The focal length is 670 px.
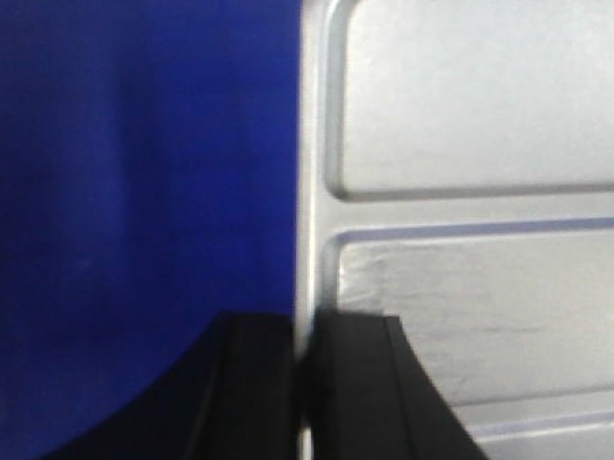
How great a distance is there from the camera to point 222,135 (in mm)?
286

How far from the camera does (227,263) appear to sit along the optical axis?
27.6 cm

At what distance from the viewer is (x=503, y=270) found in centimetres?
15.0

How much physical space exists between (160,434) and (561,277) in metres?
0.11

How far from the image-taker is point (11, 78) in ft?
0.89

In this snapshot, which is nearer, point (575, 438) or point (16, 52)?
point (575, 438)

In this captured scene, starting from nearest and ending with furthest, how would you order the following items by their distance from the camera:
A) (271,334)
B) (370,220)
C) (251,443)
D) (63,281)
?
(251,443), (271,334), (370,220), (63,281)

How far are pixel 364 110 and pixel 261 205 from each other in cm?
15.4

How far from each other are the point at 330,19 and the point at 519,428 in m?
0.10

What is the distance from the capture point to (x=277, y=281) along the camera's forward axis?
0.912 feet

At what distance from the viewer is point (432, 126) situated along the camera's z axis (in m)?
0.14

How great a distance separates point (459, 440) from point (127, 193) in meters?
0.21

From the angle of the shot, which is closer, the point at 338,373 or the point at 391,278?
the point at 338,373

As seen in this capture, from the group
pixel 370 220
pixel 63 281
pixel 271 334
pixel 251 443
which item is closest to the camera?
pixel 251 443

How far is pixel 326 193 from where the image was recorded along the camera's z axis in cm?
13.2

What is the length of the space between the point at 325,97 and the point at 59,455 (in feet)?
0.26

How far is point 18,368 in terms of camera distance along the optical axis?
25.1 centimetres

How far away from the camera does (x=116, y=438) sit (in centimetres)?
7.6

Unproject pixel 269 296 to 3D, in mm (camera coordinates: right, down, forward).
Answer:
(-15, 28, 277)

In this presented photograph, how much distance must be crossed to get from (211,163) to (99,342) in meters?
0.09

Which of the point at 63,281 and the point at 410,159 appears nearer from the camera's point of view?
the point at 410,159

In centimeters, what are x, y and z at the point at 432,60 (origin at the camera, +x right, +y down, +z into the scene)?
(2.6, -3.5, 13.7)

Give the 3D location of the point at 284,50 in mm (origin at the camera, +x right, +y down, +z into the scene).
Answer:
(-10, -81, 300)
